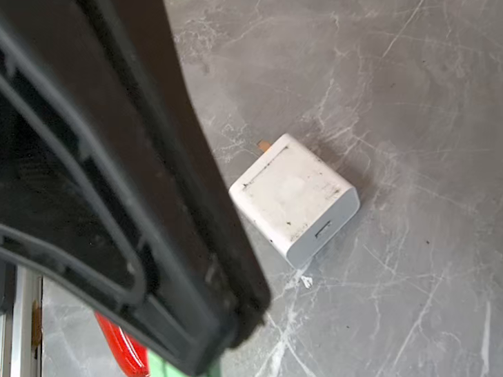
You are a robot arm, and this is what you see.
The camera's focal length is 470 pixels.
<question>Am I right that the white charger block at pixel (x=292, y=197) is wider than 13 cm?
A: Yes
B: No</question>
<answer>B</answer>
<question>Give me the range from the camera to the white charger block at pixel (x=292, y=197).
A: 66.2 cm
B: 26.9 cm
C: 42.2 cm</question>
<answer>B</answer>
